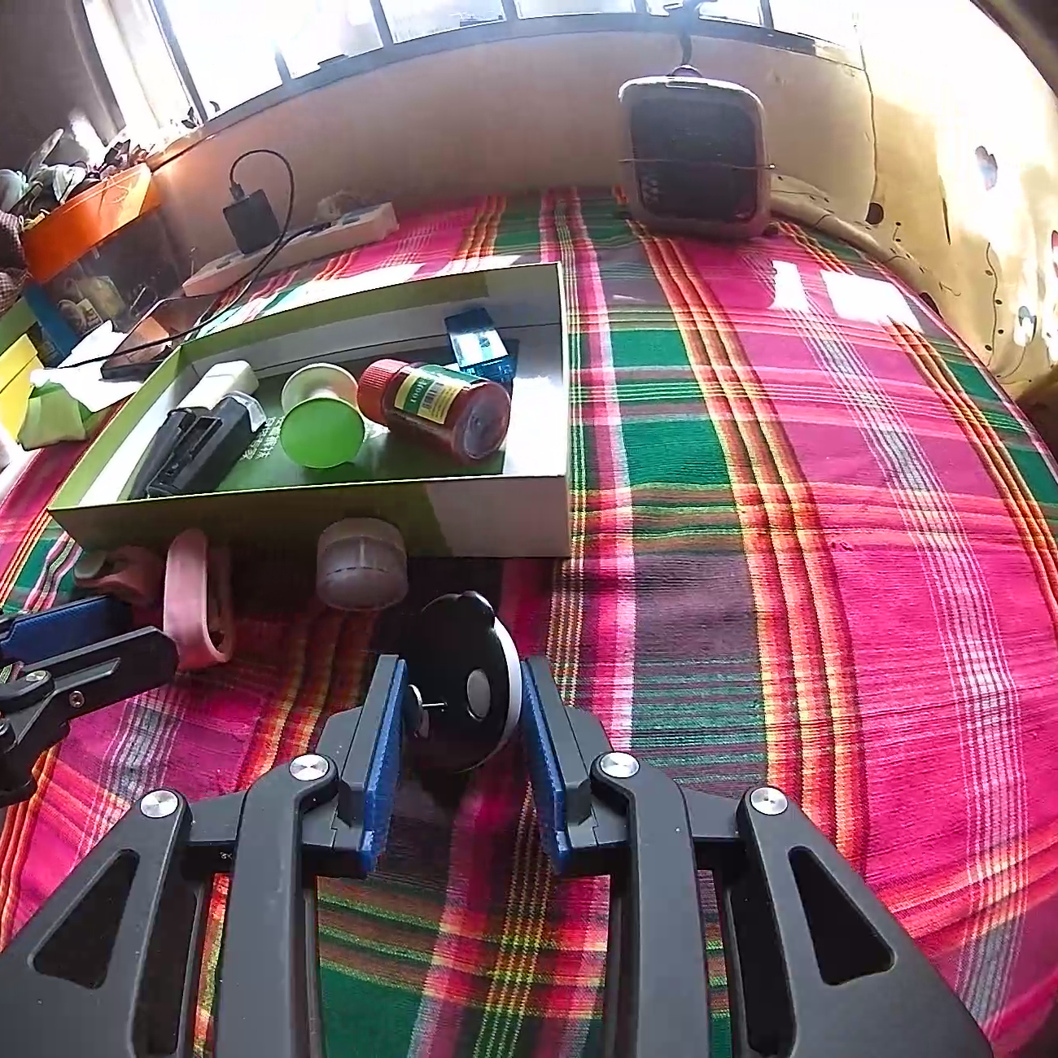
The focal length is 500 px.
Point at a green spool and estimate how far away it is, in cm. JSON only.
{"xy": [322, 420], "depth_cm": 18.5}
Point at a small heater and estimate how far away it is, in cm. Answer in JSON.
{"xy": [697, 155], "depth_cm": 24.7}
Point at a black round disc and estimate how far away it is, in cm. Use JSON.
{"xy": [465, 684], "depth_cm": 10.8}
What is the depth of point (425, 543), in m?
0.155
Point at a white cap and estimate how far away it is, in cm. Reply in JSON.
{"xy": [363, 562], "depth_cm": 14.0}
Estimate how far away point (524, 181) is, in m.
0.451
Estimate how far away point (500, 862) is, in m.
0.101
